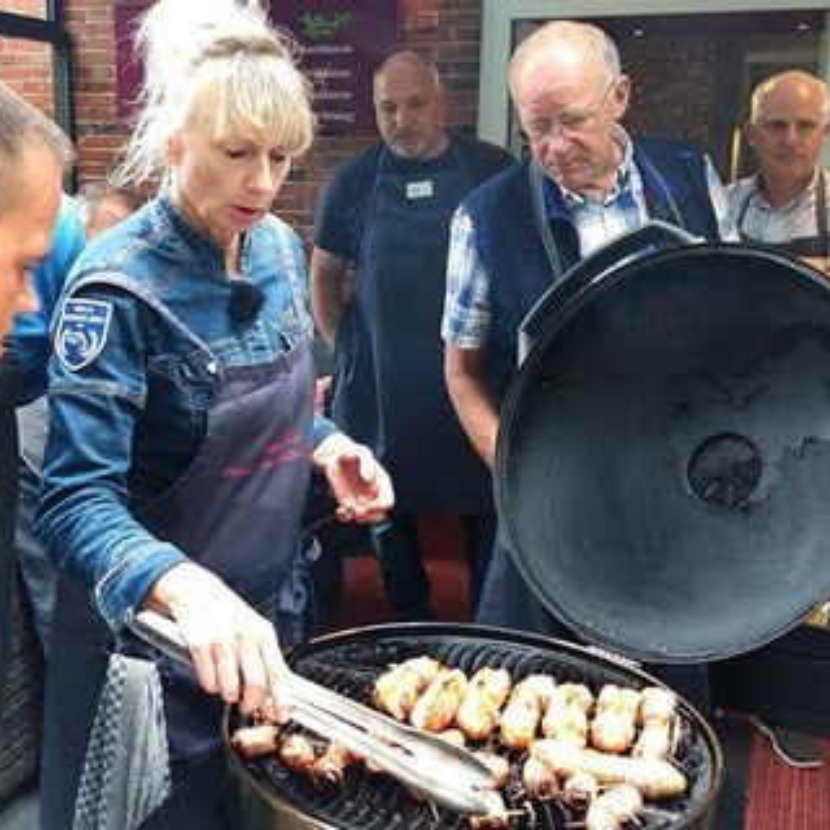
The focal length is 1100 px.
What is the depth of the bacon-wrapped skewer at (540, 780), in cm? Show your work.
Edges: (535, 756), (535, 799)
Physical span ≈ 4.3 cm
Span in the image = 799 − 756 = 43 px
Distance from the camera = focal length × physical span ÷ span in the image = 1100 × 4.3 ÷ 43 = 110.0 cm
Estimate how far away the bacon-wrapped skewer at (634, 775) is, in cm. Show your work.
Edges: (582, 768), (687, 783)
Physical span ≈ 10.8 cm
Span in the image = √((687 − 582)² + (783 − 768)²) = 106 px
Distance from the camera = focal length × physical span ÷ span in the image = 1100 × 10.8 ÷ 106 = 112.1 cm
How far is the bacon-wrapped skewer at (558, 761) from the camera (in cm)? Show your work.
Edges: (528, 753), (582, 765)
Physical span ≈ 5.8 cm
Span in the image = √((582 − 528)² + (765 − 753)²) = 55 px
Distance from the camera = focal length × physical span ÷ span in the image = 1100 × 5.8 ÷ 55 = 116.0 cm
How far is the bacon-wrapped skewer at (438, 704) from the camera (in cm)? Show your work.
Edges: (452, 669), (425, 731)
Physical span ≈ 7.5 cm
Span in the image = √((452 − 425)² + (731 − 669)²) = 68 px
Distance from the camera = focal length × physical span ÷ span in the image = 1100 × 7.5 ÷ 68 = 121.3 cm
